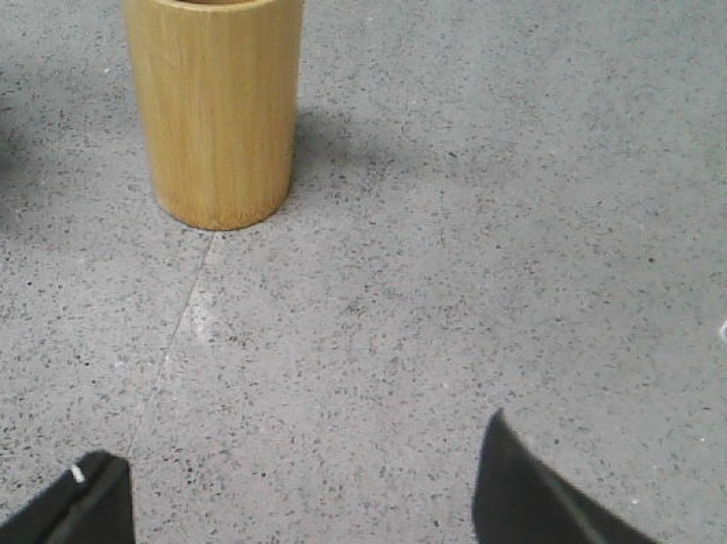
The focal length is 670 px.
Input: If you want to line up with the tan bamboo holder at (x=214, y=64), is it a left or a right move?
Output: Left
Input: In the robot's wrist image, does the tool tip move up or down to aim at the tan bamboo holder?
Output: Up
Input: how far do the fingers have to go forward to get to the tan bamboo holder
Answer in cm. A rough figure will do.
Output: 20cm
